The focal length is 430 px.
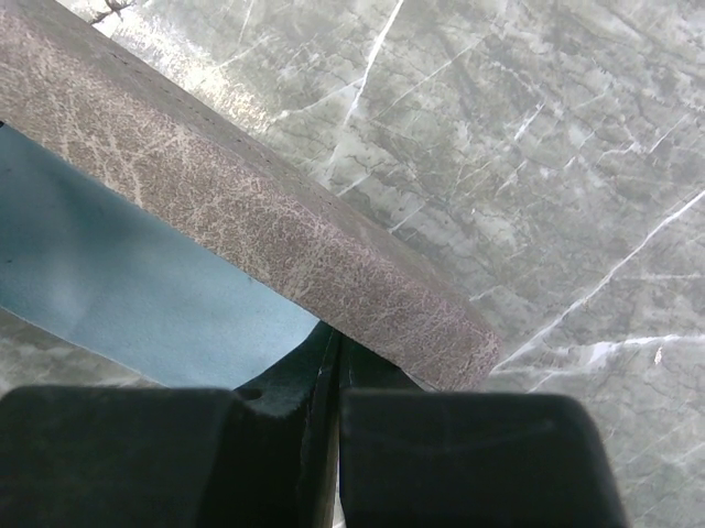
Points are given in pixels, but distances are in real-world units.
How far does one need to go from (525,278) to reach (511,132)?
60 mm

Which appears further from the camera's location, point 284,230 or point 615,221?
point 615,221

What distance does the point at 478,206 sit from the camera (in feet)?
0.567

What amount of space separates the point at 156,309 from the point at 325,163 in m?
0.081

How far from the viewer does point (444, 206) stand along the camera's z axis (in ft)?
0.561

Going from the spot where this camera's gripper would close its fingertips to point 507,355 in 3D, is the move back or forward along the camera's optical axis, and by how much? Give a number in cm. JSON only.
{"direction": "forward", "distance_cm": 3.9}

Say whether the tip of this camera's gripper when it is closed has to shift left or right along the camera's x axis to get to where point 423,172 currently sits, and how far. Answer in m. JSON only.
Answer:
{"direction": "right", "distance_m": 0.030}

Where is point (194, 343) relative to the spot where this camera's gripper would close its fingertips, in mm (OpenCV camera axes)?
(-56, 12, 11)

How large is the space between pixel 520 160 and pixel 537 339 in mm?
77

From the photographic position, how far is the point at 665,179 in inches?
7.12

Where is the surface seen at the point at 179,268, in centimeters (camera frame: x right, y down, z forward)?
(-6.4, 0.3, 15.2)

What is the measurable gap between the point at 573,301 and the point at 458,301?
0.117 meters

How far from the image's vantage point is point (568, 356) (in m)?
0.192

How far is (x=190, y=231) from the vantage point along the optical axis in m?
0.079

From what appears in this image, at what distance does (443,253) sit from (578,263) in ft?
0.198

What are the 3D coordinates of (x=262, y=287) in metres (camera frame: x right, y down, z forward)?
(-0.035, 0.009, 0.157)

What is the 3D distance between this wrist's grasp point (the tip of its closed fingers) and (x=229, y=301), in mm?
43

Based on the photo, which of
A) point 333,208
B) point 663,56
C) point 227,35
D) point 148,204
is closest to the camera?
point 148,204

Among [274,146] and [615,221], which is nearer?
[274,146]

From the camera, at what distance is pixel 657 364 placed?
0.199 meters

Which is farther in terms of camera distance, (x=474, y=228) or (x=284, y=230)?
(x=474, y=228)

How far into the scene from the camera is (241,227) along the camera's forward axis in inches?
3.14

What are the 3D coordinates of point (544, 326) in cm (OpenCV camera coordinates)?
(8.0, 2.8, 18.8)

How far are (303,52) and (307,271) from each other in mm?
104

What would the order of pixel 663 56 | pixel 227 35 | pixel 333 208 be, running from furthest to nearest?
pixel 663 56, pixel 227 35, pixel 333 208

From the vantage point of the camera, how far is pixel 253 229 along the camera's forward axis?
8.0cm

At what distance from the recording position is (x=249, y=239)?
0.264ft
